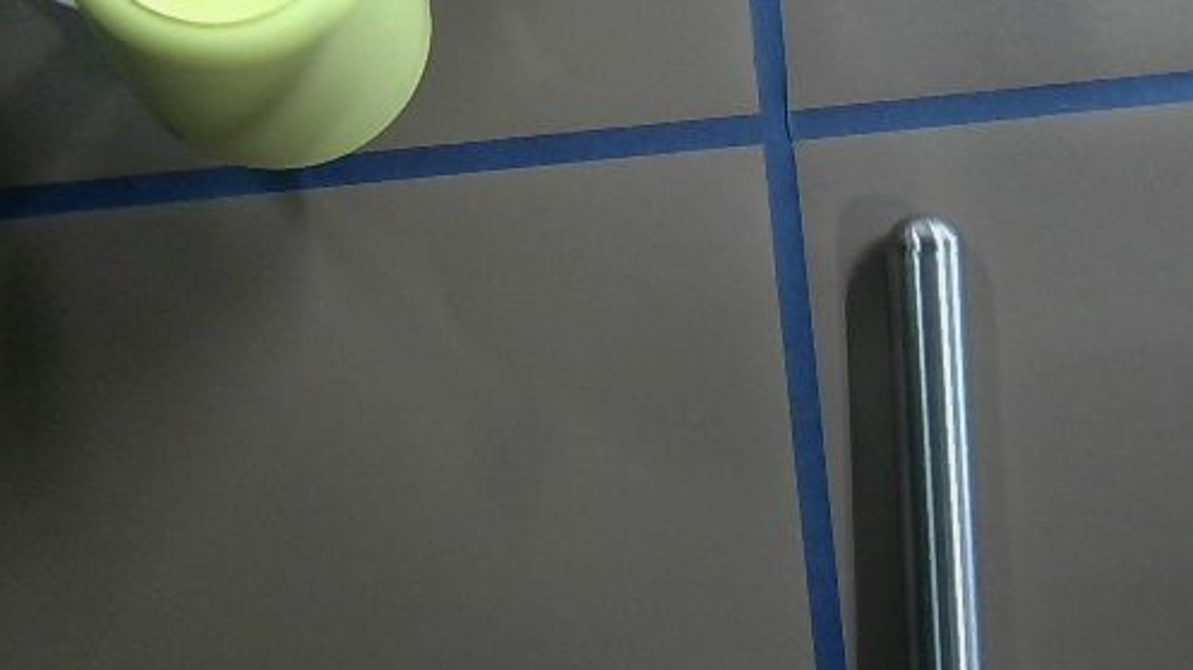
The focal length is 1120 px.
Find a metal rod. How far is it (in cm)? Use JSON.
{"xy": [925, 250], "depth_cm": 34.3}
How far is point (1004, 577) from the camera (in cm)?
35.9
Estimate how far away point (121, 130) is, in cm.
35.6
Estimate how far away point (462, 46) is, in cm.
35.7
